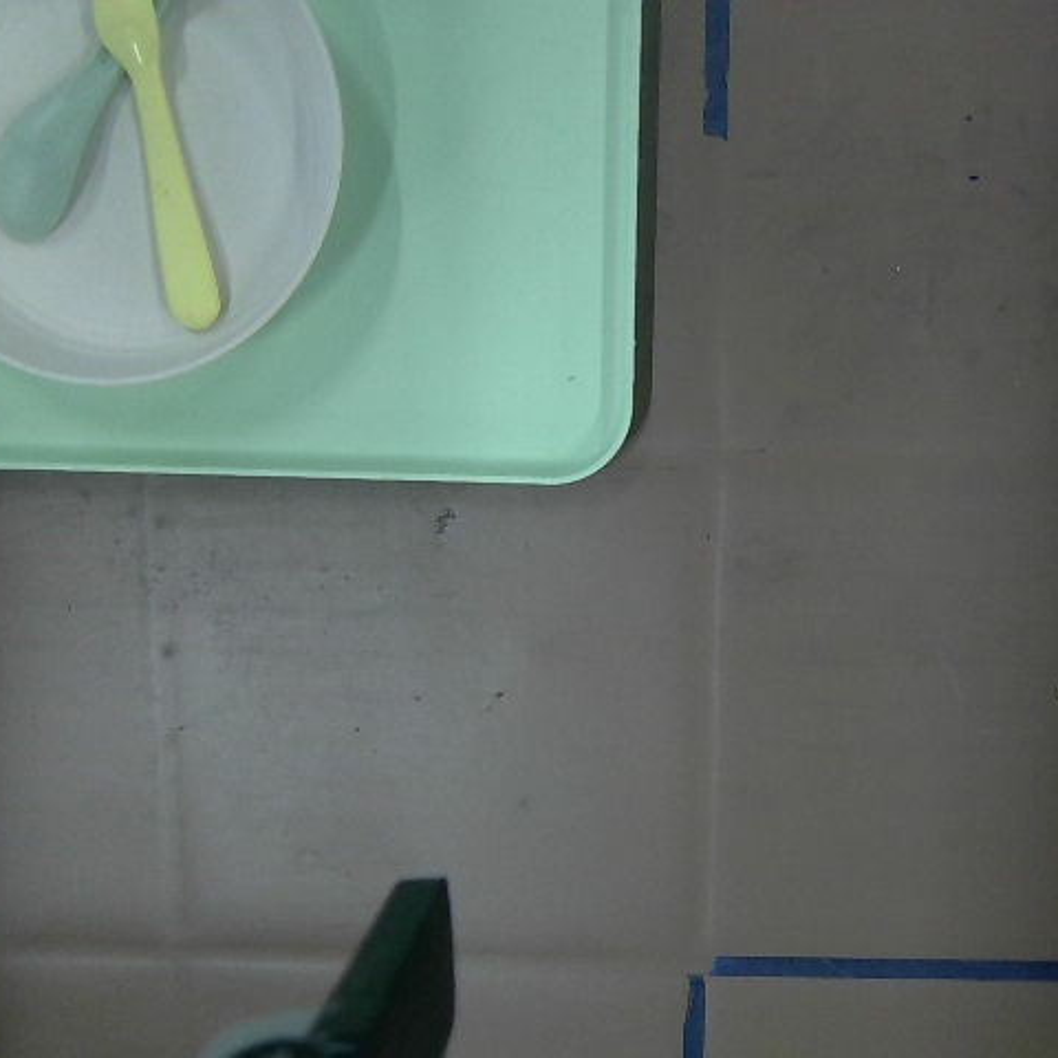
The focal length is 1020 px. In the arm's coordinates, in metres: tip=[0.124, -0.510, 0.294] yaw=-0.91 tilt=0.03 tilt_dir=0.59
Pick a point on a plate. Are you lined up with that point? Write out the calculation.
Plate: at (67, 307)
Spot straight below the gripper: (713, 615)
Error right in the picture ≈ -0.271 m
Error up in the picture ≈ 0.140 m
Picture right, in the arm's axes = (cos(yaw), sin(yaw)) = (cos(-0.91), sin(-0.91)) = (0.614, -0.790)
Picture up, in the arm's axes = (-sin(yaw), cos(yaw)) = (0.790, 0.614)
Move = error right * picture right + error up * picture up = -0.271 * (0.614, -0.790) + 0.140 * (0.790, 0.614) = (-0.056, 0.300) m
Goal = tip + move = (0.124, -0.510) + (-0.056, 0.300) = (0.068, -0.210) m
Distance to move = sqrt((-0.056)^2 + 0.300^2) = 0.305 m
Lined up (within 0.02 m)? 0.305 >= 0.02, so no
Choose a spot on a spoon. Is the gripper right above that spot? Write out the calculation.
Spoon: at (38, 166)
Spot straight below the gripper: (713, 615)
Error right in the picture ≈ -0.275 m
Error up in the picture ≈ 0.197 m
Picture right, in the arm's axes = (cos(yaw), sin(yaw)) = (cos(-0.91), sin(-0.91)) = (0.614, -0.790)
Picture up, in the arm's axes = (-sin(yaw), cos(yaw)) = (0.790, 0.614)
Move = error right * picture right + error up * picture up = -0.275 * (0.614, -0.790) + 0.197 * (0.790, 0.614) = (-0.013, 0.338) m
Goal = tip + move = (0.124, -0.510) + (-0.013, 0.338) = (0.111, -0.172) m
Distance to move = sqrt((-0.013)^2 + 0.338^2) = 0.338 m
Lined up (within 0.02 m)? 0.338 >= 0.02, so no
